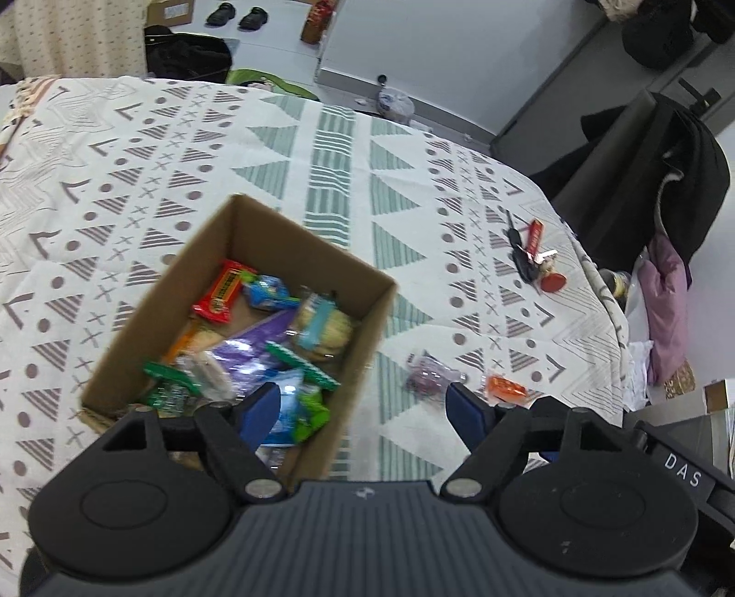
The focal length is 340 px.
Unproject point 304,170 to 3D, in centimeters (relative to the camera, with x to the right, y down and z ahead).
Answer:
(-7.7, -17.6, 41.2)

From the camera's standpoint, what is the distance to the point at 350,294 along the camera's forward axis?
0.292 m

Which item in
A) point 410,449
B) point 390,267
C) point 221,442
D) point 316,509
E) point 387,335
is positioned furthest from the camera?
point 390,267

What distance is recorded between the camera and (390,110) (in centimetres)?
123.0

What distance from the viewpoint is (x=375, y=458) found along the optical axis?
291 mm

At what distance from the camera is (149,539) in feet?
0.129

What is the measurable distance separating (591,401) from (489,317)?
218 millimetres

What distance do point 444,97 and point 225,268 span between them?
147.2 centimetres

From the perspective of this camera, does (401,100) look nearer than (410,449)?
No

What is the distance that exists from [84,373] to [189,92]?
1.399ft

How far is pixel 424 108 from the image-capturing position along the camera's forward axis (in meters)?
1.363

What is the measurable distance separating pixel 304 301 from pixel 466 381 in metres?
0.206

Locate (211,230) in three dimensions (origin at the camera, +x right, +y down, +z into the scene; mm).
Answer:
(-116, -58, 238)

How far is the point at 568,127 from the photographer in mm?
1036

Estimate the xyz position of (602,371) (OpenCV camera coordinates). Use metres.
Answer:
(0.363, 0.099, 0.423)

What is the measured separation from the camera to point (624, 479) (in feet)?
0.165

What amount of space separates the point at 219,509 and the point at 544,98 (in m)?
1.696

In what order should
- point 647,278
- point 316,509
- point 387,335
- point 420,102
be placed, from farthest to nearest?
point 420,102 → point 647,278 → point 387,335 → point 316,509

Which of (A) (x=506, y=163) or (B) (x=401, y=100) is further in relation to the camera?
(A) (x=506, y=163)

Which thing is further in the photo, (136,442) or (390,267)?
(390,267)

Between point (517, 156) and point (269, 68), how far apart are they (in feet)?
3.831

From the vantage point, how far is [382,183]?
0.447 m

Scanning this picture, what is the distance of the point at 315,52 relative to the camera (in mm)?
1344
